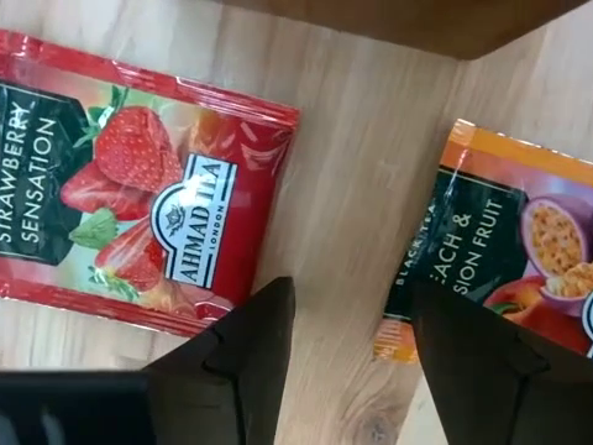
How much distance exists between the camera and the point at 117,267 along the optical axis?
0.093 m

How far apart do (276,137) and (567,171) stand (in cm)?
6.5

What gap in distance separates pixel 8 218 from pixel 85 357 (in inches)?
1.50

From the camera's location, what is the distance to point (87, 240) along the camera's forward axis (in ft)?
0.302

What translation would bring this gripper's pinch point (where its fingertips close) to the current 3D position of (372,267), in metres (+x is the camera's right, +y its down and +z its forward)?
(0.002, -0.010, -0.016)

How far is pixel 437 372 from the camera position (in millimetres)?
85

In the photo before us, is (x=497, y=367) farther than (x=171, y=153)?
No

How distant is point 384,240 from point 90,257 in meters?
0.067

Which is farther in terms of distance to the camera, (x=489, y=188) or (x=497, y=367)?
(x=489, y=188)

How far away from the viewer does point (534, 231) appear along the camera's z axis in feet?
0.292

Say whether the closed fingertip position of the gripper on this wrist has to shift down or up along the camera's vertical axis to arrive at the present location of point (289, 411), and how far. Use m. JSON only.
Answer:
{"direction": "down", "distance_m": 0.029}

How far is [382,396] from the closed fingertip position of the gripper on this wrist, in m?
0.026

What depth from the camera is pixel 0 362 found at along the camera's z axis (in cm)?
10.3

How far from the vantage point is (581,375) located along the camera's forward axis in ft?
0.180

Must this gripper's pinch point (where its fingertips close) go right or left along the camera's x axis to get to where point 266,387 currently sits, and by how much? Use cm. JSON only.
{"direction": "left", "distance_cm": 2.2}

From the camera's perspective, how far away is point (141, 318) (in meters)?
0.096

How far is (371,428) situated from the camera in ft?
0.340

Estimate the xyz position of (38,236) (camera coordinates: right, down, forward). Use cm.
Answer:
(-5.8, 0.3, 9.2)

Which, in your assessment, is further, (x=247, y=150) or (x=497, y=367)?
(x=247, y=150)

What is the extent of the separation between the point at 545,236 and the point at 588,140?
0.023 meters

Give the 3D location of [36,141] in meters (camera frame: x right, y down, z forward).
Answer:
(-0.055, -0.017, 0.087)

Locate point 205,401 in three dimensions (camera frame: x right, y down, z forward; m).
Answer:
(-0.011, 0.021, 0.047)

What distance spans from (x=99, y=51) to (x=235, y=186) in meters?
0.039

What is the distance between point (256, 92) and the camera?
85mm
